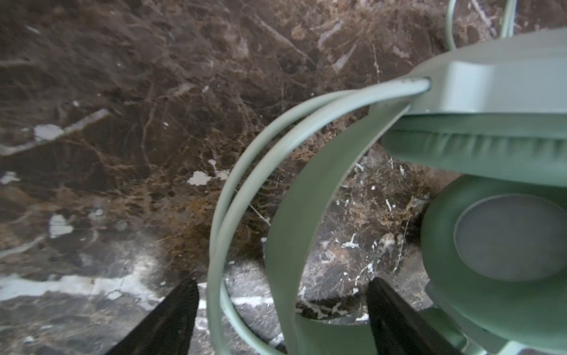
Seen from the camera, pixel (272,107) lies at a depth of 11.6 cm.
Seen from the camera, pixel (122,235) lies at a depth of 9.9 cm.
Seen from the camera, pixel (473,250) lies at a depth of 12.8 cm.
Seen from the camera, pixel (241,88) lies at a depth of 11.0 cm.
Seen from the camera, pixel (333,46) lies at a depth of 12.4 cm.
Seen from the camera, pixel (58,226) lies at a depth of 9.0 cm.
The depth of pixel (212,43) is 10.3 cm.
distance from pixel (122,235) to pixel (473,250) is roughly 20.6 cm
